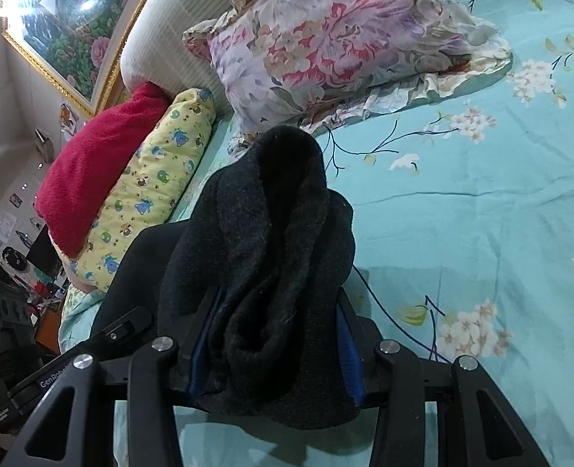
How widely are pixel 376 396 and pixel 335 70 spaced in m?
0.321

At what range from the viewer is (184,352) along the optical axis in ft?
0.247

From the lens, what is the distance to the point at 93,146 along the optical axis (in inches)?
18.92

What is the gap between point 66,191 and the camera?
449mm

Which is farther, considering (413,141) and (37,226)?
(37,226)

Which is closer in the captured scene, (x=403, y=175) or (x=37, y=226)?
(x=403, y=175)

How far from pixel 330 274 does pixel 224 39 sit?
43.1cm

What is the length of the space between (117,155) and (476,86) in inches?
25.49

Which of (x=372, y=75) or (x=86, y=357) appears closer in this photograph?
(x=86, y=357)

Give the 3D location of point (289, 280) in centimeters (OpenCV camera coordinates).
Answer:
(0.1, 1.8, 10.5)

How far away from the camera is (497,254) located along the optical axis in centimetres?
13.3

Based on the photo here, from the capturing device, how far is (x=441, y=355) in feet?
0.419

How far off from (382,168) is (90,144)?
0.591 m

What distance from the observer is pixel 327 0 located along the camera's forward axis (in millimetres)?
237

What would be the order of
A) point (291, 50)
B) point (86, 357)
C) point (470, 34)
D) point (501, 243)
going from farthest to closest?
point (291, 50) > point (470, 34) > point (501, 243) > point (86, 357)

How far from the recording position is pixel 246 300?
3.93 inches

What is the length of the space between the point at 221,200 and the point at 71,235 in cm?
53.6

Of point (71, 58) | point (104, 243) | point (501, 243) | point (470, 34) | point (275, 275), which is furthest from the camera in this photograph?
point (71, 58)

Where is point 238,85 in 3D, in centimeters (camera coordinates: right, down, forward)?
(-7.2, -22.6, 37.7)

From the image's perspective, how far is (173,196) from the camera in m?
0.542

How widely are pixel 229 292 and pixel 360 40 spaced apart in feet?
0.968

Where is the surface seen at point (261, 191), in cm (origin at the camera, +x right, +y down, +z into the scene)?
(-1.0, -1.6, 10.8)

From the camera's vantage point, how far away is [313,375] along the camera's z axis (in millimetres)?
96
